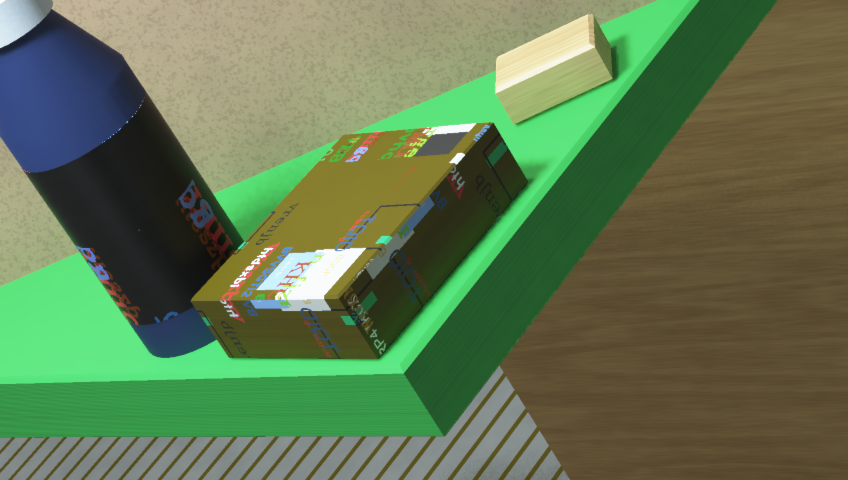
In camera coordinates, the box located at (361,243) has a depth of 0.821 m.
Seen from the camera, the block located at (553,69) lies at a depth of 0.887 m.
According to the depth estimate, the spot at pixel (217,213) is 0.880 m from the camera.
